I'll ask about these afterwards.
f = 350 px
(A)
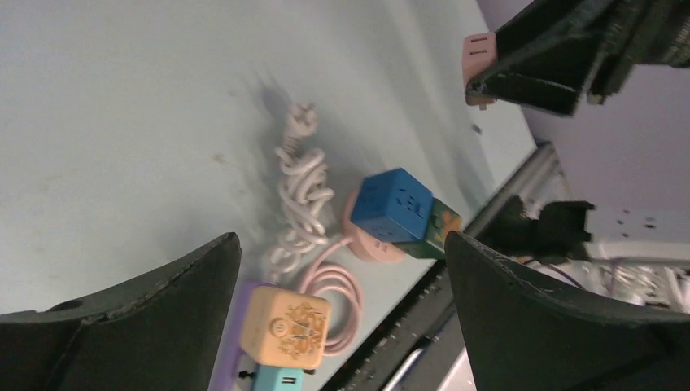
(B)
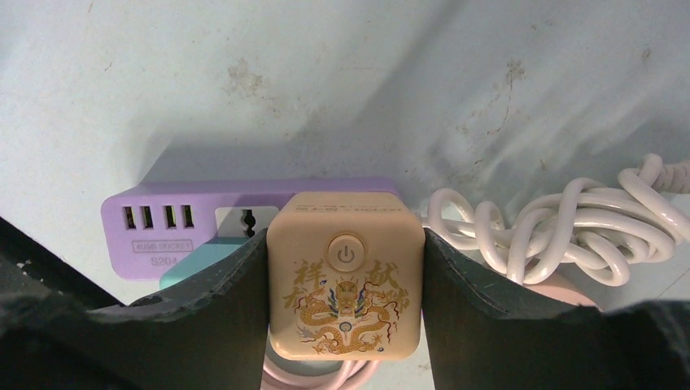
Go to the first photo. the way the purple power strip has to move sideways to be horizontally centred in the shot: right.
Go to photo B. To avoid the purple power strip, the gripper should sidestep right.
